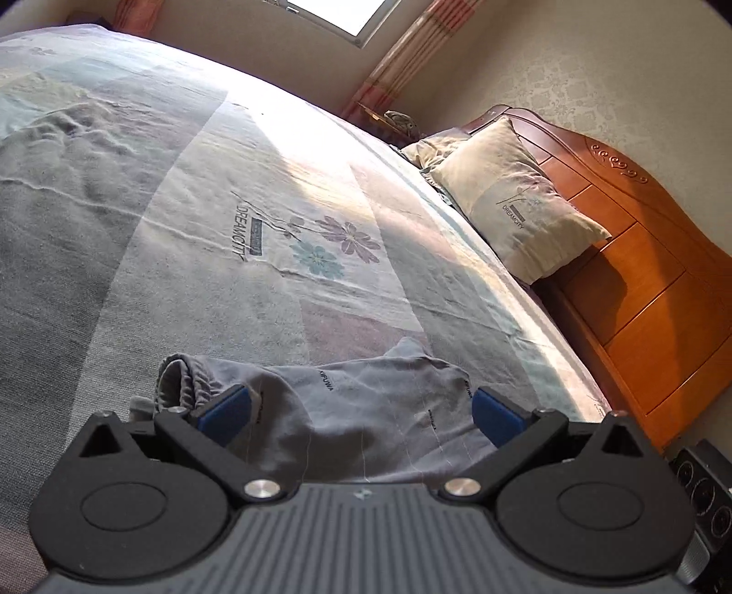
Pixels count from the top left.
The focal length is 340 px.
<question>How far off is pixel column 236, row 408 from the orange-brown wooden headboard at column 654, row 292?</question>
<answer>1.126 metres</answer>
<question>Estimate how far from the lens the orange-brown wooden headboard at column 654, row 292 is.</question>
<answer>0.744 metres</answer>
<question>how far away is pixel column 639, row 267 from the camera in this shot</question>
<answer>0.807 metres</answer>
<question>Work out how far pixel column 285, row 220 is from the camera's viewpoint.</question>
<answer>0.429 metres</answer>
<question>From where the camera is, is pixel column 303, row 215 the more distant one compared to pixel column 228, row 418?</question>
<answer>Yep</answer>
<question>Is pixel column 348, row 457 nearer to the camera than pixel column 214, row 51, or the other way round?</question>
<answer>Pixel column 348, row 457</answer>
